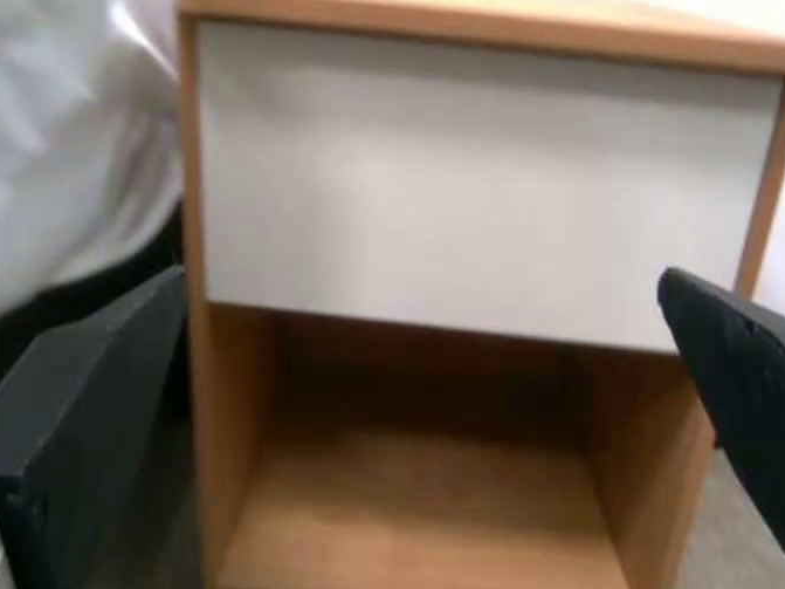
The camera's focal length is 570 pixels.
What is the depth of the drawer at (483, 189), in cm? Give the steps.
True size ≈ 35.8 cm
Edges: (201, 160), (749, 218)
Size in pixels = √((749 - 201)² + (218 - 160)²) = 551 px
Depth = focal length · true size / size in pixels = 570 · 35.8 / 551 = 37.0 cm
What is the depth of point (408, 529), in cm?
55.7
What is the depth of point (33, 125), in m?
0.224
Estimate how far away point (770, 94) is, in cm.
33.8
